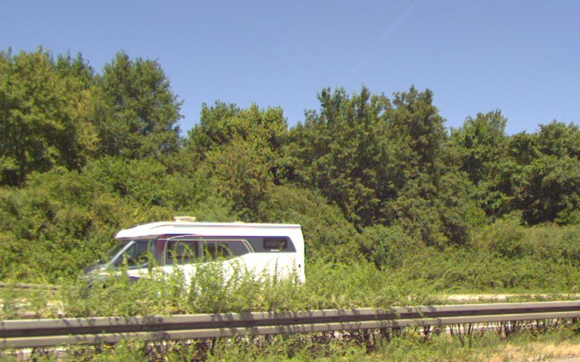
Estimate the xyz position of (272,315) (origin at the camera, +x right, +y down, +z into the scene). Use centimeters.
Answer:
(-24, 175, 823)

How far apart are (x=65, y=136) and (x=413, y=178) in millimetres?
22757

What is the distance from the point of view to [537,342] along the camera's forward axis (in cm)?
956

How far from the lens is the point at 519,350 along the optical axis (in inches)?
362

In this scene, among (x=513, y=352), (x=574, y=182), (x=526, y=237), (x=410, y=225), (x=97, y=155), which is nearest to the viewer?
(x=513, y=352)

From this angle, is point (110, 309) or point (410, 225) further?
point (410, 225)

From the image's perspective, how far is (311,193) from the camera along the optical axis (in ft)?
124

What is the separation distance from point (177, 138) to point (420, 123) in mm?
17264

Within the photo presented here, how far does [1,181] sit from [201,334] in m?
29.0

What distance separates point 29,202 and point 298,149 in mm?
17759

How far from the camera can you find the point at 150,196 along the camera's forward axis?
33.8 metres

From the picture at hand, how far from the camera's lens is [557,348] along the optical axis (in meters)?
9.43

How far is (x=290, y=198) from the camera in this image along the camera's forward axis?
36934 mm

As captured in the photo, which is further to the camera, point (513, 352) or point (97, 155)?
point (97, 155)

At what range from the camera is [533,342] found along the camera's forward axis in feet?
32.1

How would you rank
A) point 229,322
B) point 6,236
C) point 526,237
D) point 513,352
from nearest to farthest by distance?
point 229,322
point 513,352
point 6,236
point 526,237

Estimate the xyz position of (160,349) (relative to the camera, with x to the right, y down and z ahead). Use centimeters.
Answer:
(-160, 201, 758)

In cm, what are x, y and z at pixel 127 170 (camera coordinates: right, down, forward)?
(-897, -52, 3489)

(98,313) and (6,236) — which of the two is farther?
(6,236)

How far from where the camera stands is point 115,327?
722 centimetres

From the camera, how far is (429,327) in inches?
374

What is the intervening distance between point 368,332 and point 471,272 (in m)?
30.9

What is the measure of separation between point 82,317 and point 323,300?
3.28m
